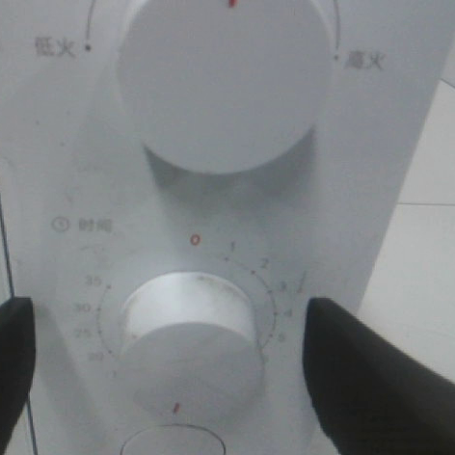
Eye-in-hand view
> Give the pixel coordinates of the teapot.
not found
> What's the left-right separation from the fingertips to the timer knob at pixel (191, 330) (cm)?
0.4 to the right
